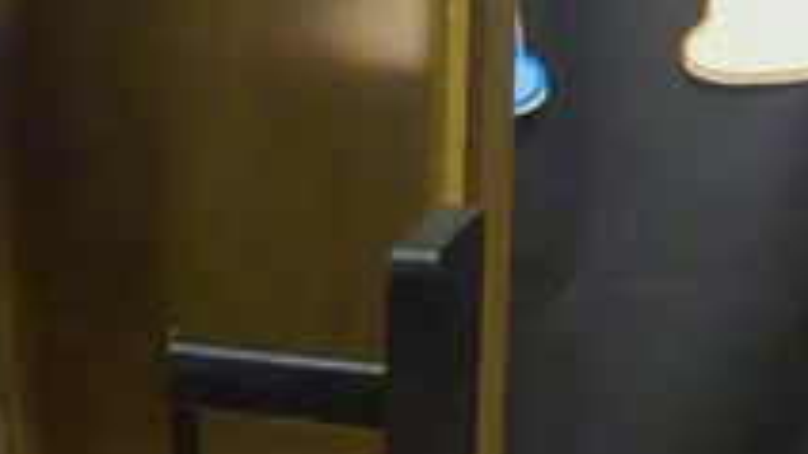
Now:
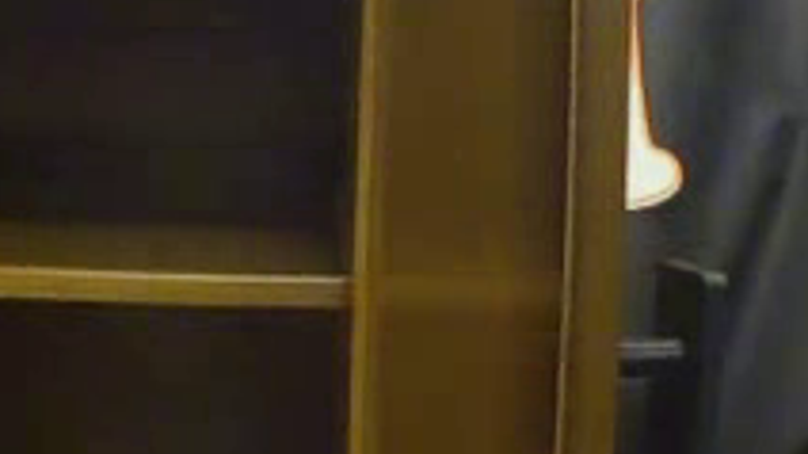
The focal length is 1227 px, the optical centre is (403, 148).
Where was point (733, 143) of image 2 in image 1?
out of view
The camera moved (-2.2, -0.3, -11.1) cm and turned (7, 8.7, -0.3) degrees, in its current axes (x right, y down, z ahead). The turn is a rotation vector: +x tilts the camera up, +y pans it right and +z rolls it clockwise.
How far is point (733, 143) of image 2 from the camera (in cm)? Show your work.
Match in image 1: out of view, so can't triangulate
Estimated depth ~ 127.8 cm
